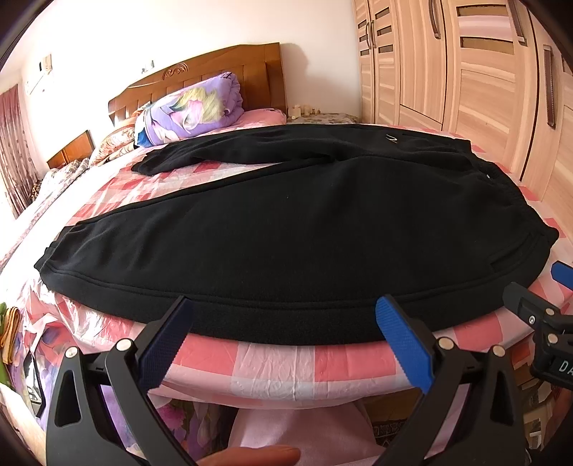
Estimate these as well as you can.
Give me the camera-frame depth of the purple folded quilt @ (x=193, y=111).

104.2 cm

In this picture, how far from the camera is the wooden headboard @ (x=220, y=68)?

131.1 cm

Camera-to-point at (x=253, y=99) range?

146.4 cm

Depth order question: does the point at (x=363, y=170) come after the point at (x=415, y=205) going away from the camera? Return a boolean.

true

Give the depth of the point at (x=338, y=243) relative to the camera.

20.5 cm

